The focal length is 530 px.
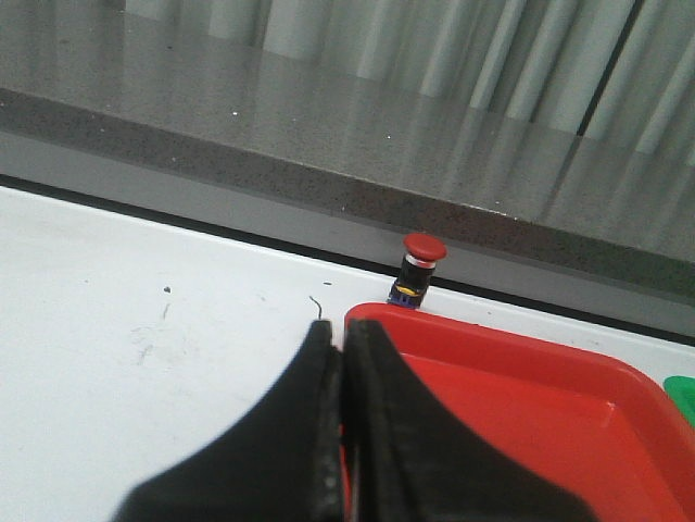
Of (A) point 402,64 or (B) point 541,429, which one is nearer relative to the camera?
(B) point 541,429

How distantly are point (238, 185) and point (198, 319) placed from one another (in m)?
0.156

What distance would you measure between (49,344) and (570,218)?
494 mm

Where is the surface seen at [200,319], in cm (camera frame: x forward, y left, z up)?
(41.5, 11.5, -6.4)

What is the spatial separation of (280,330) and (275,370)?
4.9cm

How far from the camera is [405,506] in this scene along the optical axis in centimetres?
6.3

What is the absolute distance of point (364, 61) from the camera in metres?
1.087

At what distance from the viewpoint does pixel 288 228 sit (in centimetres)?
54.9

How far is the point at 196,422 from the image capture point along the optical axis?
324mm

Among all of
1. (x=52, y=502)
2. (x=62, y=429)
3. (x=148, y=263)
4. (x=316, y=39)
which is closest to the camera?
(x=52, y=502)

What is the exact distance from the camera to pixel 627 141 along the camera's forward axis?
115.8 cm

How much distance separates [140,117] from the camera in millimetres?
506

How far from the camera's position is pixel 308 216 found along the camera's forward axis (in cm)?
54.1

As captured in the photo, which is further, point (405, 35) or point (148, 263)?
point (405, 35)

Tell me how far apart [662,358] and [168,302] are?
48.5 cm

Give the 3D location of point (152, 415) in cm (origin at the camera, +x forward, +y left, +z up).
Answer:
(32.0, 11.7, -10.7)

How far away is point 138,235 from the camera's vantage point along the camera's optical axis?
1.660ft

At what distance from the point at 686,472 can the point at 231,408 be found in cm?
30.6

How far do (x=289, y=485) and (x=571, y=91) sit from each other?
3.918 ft

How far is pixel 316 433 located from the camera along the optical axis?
7.3 centimetres

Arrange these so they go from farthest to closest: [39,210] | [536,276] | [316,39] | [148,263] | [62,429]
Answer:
[316,39] > [536,276] > [39,210] > [148,263] > [62,429]

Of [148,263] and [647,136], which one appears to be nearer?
[148,263]

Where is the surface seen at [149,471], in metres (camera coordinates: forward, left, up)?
(0.286, 0.106, -0.125)
